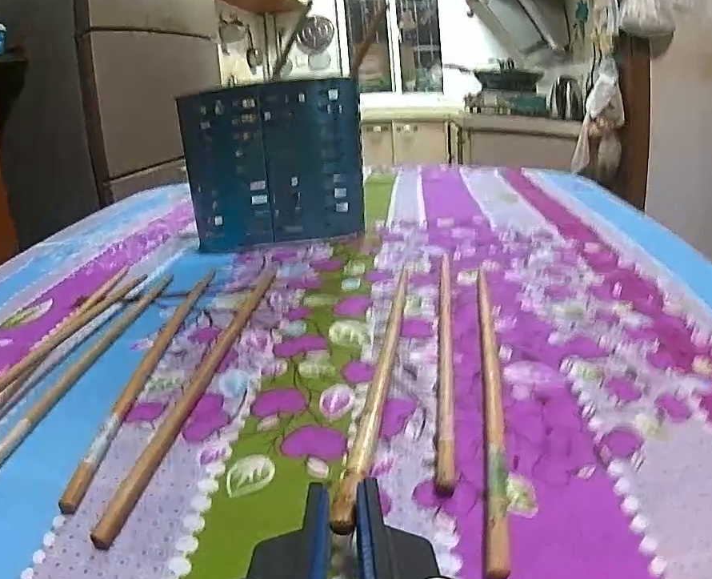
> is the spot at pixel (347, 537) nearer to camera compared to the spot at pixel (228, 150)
yep
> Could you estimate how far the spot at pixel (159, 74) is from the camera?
Maybe 107.9 centimeters.
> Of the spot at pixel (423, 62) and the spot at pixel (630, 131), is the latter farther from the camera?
nope
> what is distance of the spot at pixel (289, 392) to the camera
Around 20.9 centimeters.
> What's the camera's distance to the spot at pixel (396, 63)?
The camera is 352.1 centimeters from the spot at pixel (396, 63).
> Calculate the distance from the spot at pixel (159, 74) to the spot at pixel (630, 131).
Roughly 138.8 centimeters in a straight line.
